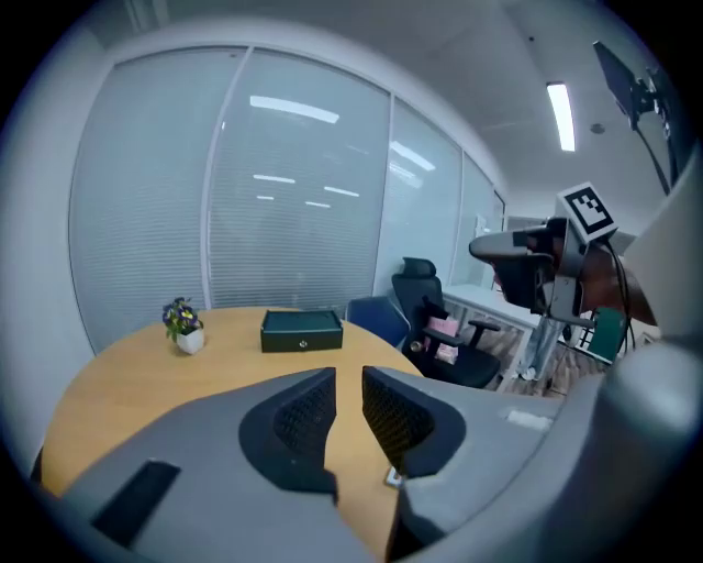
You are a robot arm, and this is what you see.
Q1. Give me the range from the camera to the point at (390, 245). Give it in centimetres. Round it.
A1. 128 cm

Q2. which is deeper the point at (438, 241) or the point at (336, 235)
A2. The point at (438, 241)

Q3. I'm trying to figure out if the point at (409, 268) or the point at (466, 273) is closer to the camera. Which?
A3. The point at (409, 268)

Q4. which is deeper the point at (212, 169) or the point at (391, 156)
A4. The point at (391, 156)

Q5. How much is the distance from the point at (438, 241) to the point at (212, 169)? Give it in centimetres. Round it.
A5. 190 cm

